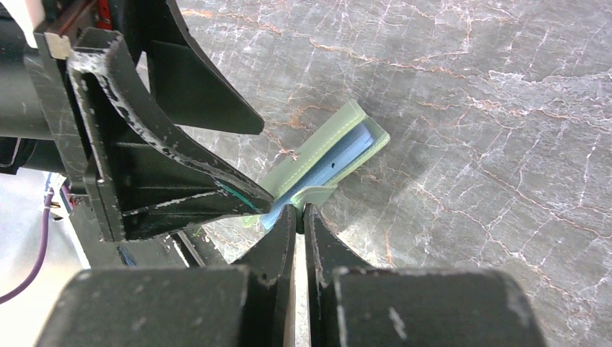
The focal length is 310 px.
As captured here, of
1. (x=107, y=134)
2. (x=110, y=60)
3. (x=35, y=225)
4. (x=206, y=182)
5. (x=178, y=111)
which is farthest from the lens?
(x=35, y=225)

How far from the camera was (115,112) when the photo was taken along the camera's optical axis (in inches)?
4.67

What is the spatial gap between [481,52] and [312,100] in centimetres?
12.9

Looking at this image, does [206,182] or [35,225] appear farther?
[35,225]

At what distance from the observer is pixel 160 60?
184 mm

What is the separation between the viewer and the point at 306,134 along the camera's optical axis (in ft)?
0.87

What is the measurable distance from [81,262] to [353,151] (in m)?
0.38

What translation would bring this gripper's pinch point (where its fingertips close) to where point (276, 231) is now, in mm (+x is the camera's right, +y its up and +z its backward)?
(-8, -2, 44)

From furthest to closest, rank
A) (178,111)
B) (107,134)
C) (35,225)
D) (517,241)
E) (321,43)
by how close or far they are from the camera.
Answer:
(35,225)
(321,43)
(178,111)
(517,241)
(107,134)

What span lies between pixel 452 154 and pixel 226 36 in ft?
0.86

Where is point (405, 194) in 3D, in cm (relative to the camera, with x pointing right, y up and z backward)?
(7.1, -1.4, -21.9)

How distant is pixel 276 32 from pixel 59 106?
225mm

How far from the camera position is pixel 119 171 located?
0.434ft

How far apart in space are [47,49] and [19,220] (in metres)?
0.52

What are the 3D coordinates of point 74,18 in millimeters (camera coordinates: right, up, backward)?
(-83, 56, -111)

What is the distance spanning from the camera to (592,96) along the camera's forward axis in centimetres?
18.0

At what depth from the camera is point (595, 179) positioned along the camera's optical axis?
0.17 metres

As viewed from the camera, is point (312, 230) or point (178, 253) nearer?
point (312, 230)

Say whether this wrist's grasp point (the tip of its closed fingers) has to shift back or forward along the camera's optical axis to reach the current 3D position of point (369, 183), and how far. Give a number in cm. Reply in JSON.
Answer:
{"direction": "forward", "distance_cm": 8.2}

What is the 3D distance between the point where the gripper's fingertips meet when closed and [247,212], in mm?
45

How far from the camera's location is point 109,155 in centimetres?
12.0

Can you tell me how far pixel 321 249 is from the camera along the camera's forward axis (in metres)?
0.09

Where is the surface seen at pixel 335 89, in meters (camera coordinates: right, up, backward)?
(0.026, 0.071, -0.260)

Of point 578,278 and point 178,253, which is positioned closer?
point 578,278

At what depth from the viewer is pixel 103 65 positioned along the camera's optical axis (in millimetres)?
92

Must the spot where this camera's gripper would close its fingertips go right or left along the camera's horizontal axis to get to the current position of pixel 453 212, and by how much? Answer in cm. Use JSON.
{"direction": "right", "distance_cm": 9.8}

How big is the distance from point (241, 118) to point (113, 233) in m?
0.11
